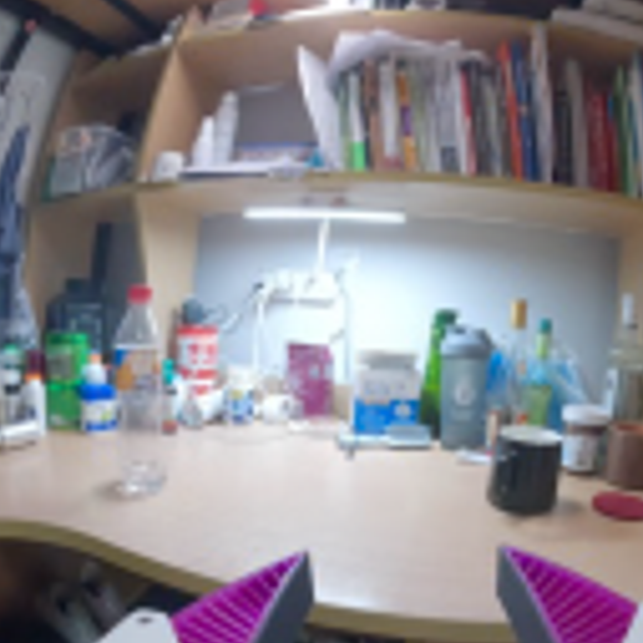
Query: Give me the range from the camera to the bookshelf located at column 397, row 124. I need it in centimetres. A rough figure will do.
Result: 72
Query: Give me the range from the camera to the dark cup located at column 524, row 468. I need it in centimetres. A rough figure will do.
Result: 48
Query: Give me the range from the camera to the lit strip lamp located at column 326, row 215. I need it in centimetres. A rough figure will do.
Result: 82
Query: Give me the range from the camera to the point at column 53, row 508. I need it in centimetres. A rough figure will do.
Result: 41
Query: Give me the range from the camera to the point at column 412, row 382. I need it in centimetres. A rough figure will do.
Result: 84
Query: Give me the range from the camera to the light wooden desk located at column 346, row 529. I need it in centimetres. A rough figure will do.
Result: 44
